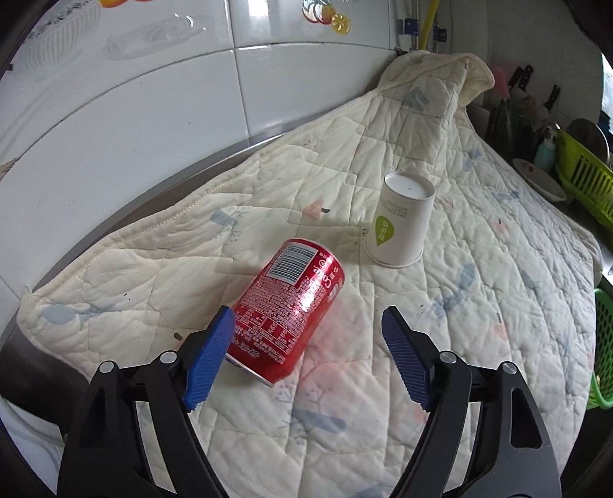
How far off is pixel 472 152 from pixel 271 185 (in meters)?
0.415

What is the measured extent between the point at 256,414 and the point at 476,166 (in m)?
0.519

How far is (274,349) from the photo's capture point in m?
0.136

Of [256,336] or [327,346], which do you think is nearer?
[256,336]

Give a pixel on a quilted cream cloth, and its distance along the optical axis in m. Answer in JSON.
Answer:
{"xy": [478, 276], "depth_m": 0.222}

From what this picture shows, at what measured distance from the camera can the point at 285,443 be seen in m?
0.132

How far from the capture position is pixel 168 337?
194mm

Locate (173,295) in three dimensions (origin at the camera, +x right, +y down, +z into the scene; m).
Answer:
(-0.135, 0.048, 0.206)

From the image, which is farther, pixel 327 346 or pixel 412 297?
pixel 412 297

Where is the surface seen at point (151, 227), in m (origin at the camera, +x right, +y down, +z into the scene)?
(-0.127, -0.016, 0.160)

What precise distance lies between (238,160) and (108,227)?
141mm

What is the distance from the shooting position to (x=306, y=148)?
26.0 cm

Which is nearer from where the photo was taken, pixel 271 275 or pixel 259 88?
pixel 271 275

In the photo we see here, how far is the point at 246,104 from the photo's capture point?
0.697ft

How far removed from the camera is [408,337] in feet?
0.275

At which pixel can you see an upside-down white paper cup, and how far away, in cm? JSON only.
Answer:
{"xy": [400, 220], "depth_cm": 20.6}

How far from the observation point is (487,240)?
259 millimetres

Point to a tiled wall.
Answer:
(114, 114)

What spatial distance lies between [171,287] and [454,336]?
0.277m

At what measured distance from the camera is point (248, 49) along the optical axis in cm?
17.3

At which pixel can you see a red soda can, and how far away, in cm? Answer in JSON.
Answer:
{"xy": [287, 306], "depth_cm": 15.2}
